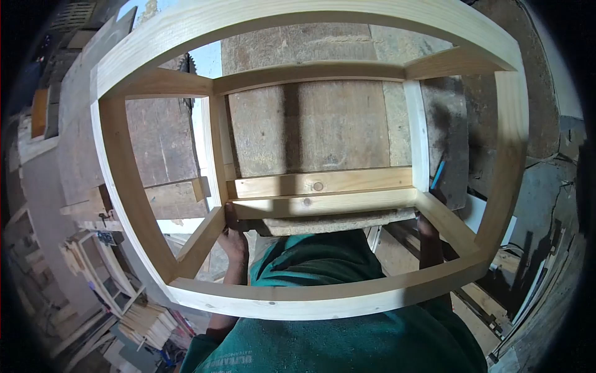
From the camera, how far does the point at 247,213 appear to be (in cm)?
37.7

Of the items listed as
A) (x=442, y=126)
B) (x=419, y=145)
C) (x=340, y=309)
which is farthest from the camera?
(x=442, y=126)

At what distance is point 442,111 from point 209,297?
0.547 m

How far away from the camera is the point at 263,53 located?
31.9cm

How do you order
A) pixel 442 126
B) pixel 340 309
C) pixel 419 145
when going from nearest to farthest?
pixel 340 309
pixel 419 145
pixel 442 126

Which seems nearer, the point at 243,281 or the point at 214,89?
the point at 214,89

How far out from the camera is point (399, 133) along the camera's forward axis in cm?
35.7

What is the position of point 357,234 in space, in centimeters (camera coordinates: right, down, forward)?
(16.0, 12.3, 49.4)

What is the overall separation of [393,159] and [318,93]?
204 mm

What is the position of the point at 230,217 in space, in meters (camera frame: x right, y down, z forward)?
(-0.134, 0.055, 0.364)

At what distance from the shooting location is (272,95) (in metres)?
0.346

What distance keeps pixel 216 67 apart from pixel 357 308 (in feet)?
1.552

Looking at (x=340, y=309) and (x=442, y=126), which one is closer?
(x=340, y=309)

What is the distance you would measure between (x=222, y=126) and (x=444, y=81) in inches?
20.71

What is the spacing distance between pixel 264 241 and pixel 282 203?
0.278 metres

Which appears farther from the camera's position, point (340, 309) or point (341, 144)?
point (341, 144)

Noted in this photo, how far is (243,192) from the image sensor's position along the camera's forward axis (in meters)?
0.385

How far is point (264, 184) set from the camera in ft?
1.246

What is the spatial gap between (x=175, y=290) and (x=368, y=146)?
1.310 feet

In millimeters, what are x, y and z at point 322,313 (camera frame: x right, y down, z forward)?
(24, 123, 161)

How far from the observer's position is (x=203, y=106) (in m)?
0.311

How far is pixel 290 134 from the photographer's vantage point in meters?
0.367

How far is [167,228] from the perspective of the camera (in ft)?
1.398
